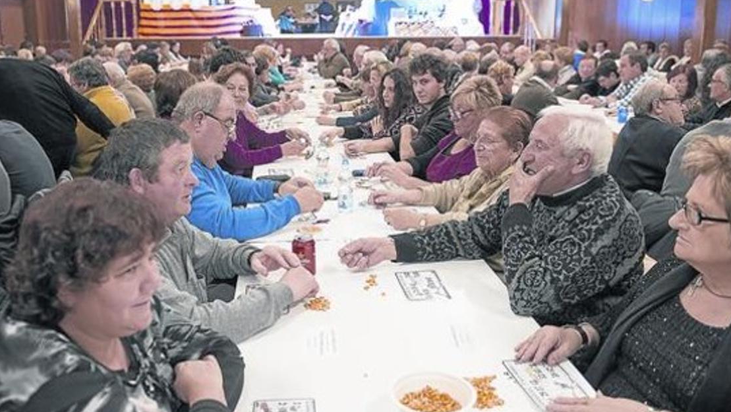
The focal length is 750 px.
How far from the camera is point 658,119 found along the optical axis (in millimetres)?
4123

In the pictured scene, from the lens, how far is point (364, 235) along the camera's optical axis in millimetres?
2766

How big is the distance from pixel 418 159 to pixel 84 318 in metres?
3.03

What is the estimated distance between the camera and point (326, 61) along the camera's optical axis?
10252mm

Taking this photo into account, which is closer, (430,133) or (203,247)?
(203,247)

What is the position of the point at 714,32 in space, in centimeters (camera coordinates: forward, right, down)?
(1047, 491, -245)

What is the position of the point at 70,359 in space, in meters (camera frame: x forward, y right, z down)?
(1.10, -0.43, 0.22)

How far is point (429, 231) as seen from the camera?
2.51 m

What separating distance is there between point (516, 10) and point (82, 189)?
15283mm

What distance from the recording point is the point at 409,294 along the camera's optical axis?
2.15m

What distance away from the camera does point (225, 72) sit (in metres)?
4.17

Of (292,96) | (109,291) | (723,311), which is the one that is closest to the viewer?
(109,291)

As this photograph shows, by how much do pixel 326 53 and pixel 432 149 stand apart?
6434 millimetres

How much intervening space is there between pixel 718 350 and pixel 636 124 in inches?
108

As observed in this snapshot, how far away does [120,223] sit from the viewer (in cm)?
115

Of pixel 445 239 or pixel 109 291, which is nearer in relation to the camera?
pixel 109 291

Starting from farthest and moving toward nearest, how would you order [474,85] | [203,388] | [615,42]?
1. [615,42]
2. [474,85]
3. [203,388]

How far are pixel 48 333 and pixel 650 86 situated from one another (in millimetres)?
3759

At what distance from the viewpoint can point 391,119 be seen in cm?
500

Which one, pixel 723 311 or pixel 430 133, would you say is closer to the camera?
pixel 723 311

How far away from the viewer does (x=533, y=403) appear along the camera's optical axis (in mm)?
1538

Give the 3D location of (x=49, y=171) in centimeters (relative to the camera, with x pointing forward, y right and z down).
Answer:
(342, -144, -15)

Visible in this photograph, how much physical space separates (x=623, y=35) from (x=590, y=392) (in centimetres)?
1327
